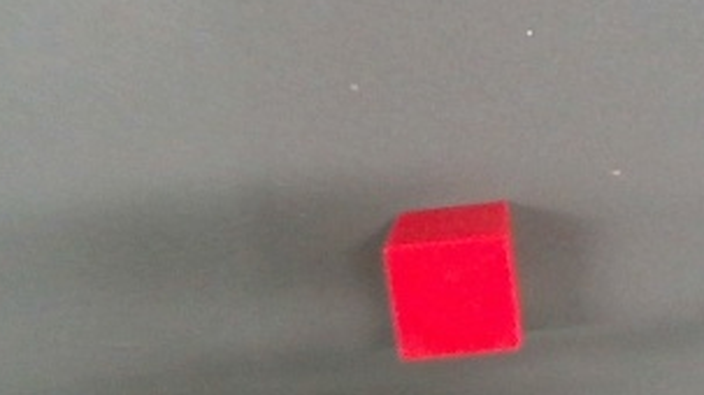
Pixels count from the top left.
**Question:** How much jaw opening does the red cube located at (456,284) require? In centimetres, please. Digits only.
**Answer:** 3.7

